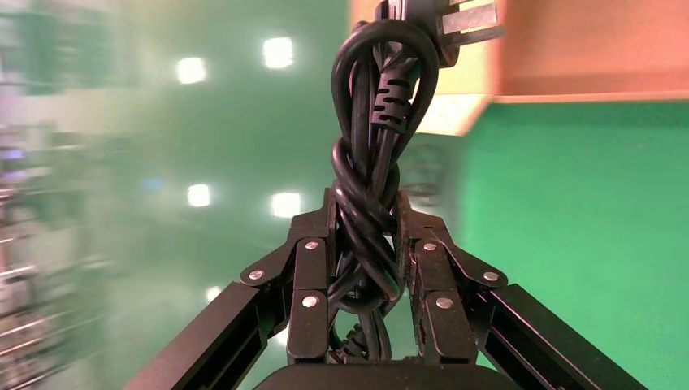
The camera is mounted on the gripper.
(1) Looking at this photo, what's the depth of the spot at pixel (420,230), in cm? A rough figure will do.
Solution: 13
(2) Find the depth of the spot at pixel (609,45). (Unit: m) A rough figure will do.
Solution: 0.33
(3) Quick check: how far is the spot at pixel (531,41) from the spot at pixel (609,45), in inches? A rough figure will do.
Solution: 3
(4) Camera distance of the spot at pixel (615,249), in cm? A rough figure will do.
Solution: 36
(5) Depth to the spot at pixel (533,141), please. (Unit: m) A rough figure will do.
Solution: 0.38
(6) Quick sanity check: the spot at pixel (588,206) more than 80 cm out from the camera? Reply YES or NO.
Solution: NO
